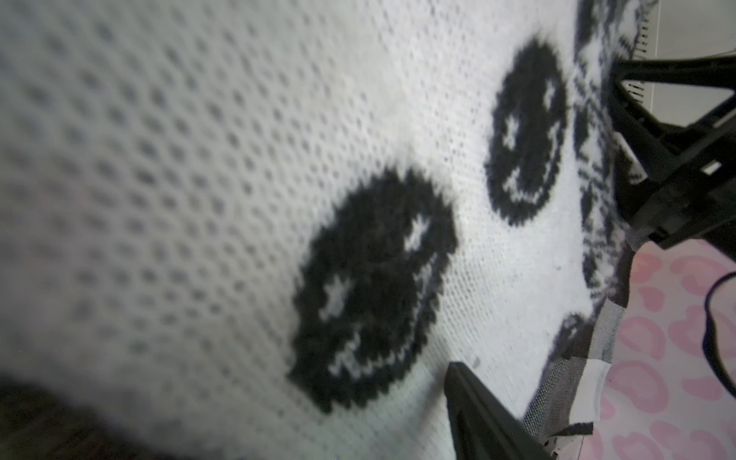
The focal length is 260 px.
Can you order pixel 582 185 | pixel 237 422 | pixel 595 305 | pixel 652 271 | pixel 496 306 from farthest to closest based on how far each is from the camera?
pixel 652 271 > pixel 595 305 > pixel 582 185 > pixel 496 306 > pixel 237 422

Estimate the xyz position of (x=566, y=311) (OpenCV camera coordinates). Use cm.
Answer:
(13.3, 5.0, 16.6)

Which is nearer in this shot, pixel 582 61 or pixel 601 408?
pixel 582 61

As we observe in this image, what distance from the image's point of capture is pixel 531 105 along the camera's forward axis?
0.323ft

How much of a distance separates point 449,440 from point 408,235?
88 mm

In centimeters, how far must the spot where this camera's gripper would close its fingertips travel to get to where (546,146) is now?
11.6

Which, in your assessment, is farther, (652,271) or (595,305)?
(652,271)

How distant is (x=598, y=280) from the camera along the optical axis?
0.190 meters

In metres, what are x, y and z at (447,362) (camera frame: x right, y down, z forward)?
(0.033, 0.047, 0.097)

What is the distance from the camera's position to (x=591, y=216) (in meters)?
0.160

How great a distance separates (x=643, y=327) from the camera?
434 millimetres

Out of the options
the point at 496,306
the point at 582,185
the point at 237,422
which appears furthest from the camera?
the point at 582,185

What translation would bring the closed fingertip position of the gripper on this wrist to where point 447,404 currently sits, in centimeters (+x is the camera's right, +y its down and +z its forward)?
(3.2, 1.1, 0.1)

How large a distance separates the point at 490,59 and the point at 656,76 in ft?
0.529

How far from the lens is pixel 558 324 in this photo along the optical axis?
0.530 ft

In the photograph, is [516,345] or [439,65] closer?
[439,65]

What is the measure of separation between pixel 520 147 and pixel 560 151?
3.8 cm

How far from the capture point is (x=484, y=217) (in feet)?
0.314

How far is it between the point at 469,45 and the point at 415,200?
0.044 meters

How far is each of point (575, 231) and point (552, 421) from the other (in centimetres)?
23.5

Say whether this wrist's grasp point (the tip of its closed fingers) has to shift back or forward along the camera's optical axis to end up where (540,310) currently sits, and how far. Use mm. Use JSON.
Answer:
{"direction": "forward", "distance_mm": 47}

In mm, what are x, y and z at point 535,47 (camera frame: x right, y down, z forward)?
(63, -61, 93)

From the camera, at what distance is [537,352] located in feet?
0.492

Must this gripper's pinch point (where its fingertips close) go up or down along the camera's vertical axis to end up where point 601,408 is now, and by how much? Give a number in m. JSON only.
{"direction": "down", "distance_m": 0.246}

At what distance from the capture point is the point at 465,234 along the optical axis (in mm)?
90

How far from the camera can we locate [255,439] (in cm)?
5.7
